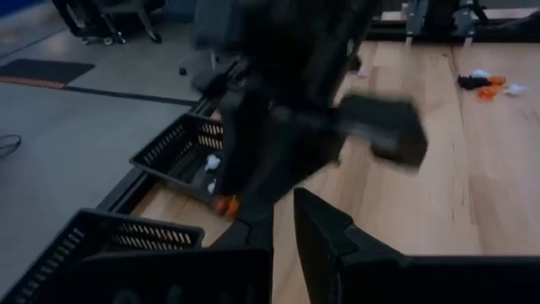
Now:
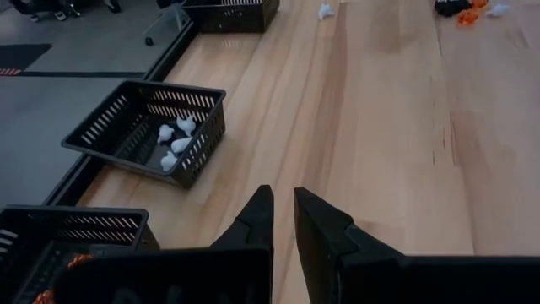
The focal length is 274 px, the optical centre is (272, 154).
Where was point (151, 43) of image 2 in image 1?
[184, 73]
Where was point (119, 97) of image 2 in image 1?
[178, 126]
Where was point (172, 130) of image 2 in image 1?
[219, 160]
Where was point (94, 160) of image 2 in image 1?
[150, 177]
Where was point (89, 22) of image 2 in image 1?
[132, 49]
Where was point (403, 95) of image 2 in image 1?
[427, 154]
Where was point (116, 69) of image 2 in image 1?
[151, 93]
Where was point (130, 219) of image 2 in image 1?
[186, 235]
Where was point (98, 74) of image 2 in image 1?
[132, 96]
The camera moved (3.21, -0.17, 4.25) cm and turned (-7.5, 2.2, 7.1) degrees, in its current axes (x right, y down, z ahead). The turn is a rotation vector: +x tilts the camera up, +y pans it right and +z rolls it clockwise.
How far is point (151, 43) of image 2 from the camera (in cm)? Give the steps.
In image 1: (184, 73)
Lens distortion: small
Without the rotation = (184, 73) rotated by (7.5, -2.2, -7.1) degrees = (156, 44)
Parallax in x = 156 − 151 = 5 px, too small to triangulate
Depth ≈ 234.3 cm
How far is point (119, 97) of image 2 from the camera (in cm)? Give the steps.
In image 1: (178, 126)
Lens distortion: small
Without the rotation = (178, 126) rotated by (7.5, -2.2, -7.1) degrees = (159, 102)
Parallax in x = 159 − 119 = 40 px
Pixels from centre = 159 − 272 = -113 px
Depth = (focal length × move right − pixels from centre × move ahead) ÷ parallax = (274 × 3.21 − (-113) × 4.25) ÷ 40 = (879.54 − (-480.25)) ÷ 40 = 1359.79 ÷ 40 = 34.0 cm
